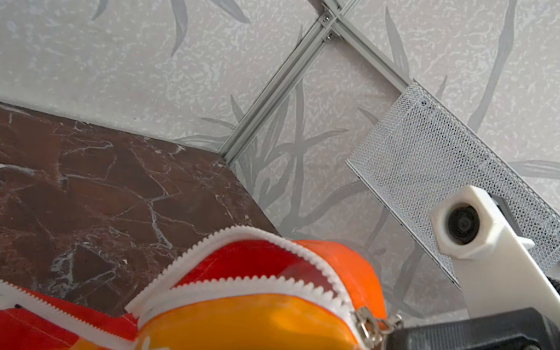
(1) Distance, point [303, 158] to point [103, 245]?
Options: 9.2 inches | 18.0 inches
Solution: 18.0 inches
(2) Distance, point [294, 49] to point [194, 30]?
Options: 18.2 inches | 35.4 inches | 9.4 inches
Solution: 9.4 inches
(3) Distance, point [386, 44] to point [549, 190]?
Options: 34.6 inches | 16.2 inches | 7.6 inches
Solution: 16.2 inches
(4) Let me know the depth of point [103, 245].
Options: 17.5 inches | 11.0 inches
Solution: 17.5 inches
(5) Find which of point [546, 343] and point [294, 49] lies farther from the camera.
Options: point [546, 343] | point [294, 49]
Solution: point [294, 49]
(6) Quick one: point [303, 158] or point [549, 190], which is farther out from the camera?
Options: point [549, 190] | point [303, 158]
Solution: point [303, 158]
(7) What distance separates point [194, 30] from the camera?
Options: 15.5 inches | 25.9 inches
Solution: 25.9 inches
(8) How far from the camera would you say point [386, 44] is?
Options: 29.3 inches | 17.9 inches | 6.7 inches | 11.0 inches
Solution: 29.3 inches
